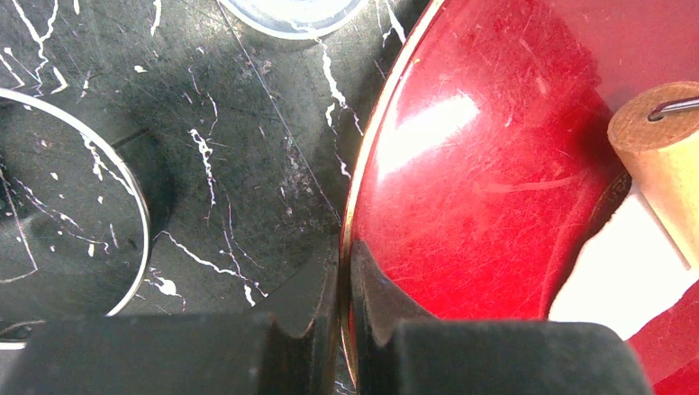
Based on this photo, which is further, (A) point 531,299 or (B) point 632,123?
(A) point 531,299

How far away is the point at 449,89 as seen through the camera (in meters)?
0.136

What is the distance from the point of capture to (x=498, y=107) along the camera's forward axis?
0.142 meters

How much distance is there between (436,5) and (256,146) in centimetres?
7.3

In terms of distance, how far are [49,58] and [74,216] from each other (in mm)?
50

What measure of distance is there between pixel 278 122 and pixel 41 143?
0.073 m

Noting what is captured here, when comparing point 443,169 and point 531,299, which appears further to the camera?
point 531,299

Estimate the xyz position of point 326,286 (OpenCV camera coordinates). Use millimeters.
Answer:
(-6, 22, 97)

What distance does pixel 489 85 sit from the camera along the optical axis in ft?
0.455

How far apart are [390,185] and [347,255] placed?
31mm

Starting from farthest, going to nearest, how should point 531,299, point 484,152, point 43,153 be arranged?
point 531,299, point 484,152, point 43,153

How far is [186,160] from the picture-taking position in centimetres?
13.0

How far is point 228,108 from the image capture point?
127 millimetres

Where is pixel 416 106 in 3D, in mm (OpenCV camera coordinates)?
(23, -32, 136)

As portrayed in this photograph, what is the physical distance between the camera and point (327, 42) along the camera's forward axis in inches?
4.98

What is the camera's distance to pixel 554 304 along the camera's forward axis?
0.180 metres

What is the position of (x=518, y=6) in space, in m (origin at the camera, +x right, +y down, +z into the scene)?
(0.057, -0.065, 0.131)

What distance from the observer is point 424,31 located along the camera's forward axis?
0.123 m

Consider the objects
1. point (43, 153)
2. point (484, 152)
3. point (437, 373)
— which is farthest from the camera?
point (484, 152)

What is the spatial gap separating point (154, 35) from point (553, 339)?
0.422ft

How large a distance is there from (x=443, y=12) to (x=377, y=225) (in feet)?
0.252

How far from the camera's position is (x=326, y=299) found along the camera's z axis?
8.9 cm

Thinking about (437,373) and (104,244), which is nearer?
(437,373)
